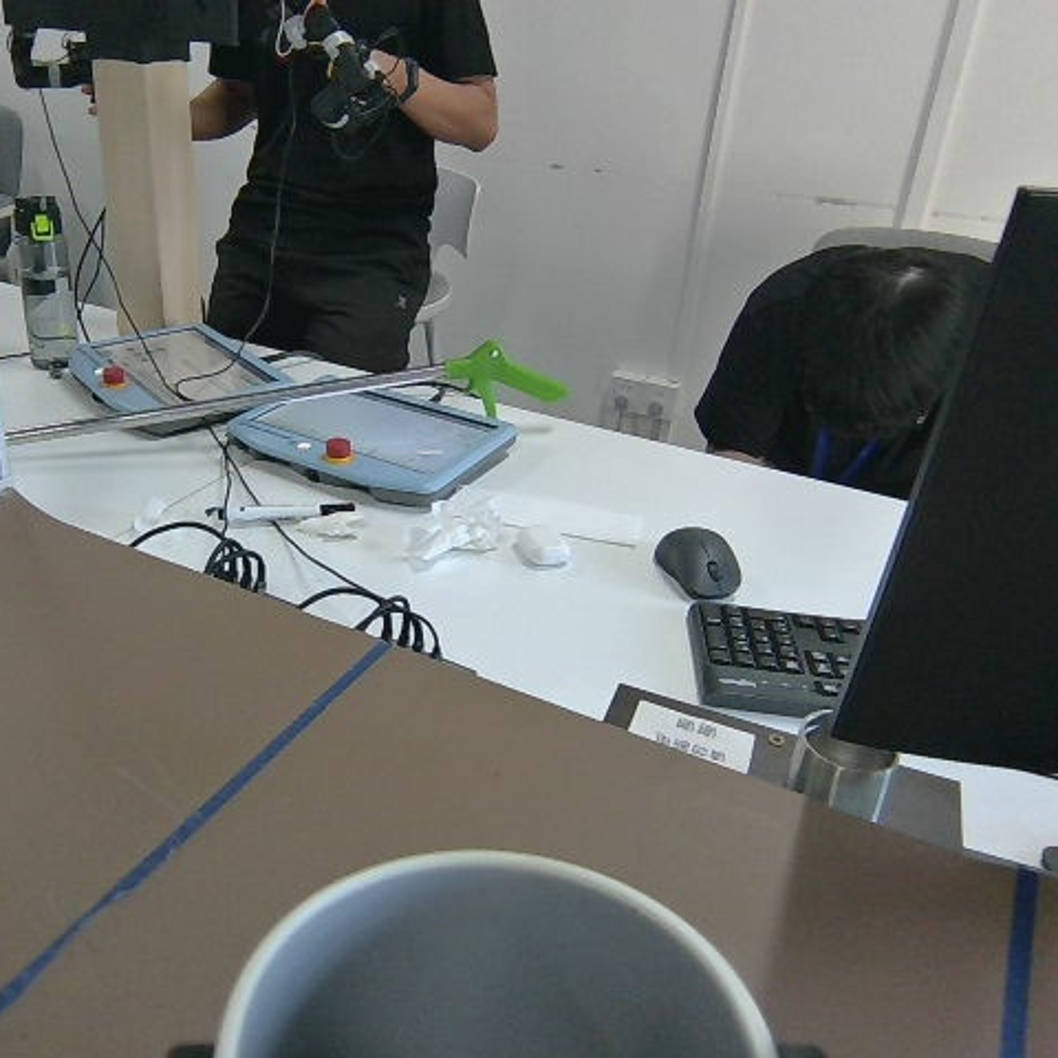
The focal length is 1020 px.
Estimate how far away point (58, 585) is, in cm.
76.7
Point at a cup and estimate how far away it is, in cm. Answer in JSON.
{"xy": [474, 953], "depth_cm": 16.8}
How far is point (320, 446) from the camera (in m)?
1.171
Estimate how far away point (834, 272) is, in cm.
134.4
